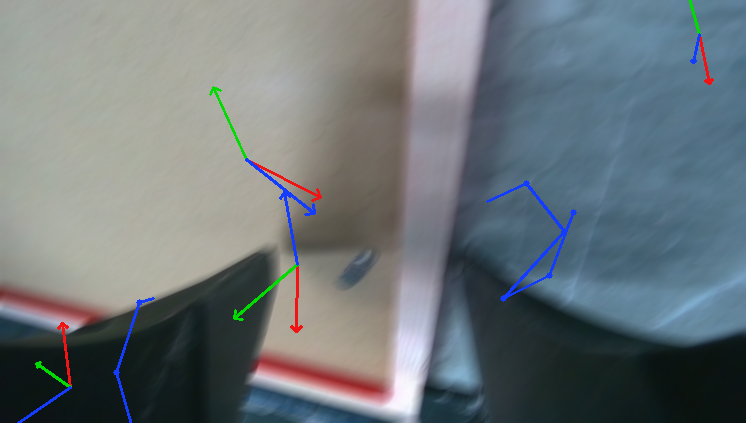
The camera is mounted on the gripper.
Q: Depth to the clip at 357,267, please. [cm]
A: 15.8 centimetres
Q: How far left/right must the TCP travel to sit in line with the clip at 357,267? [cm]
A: 0.3 centimetres left
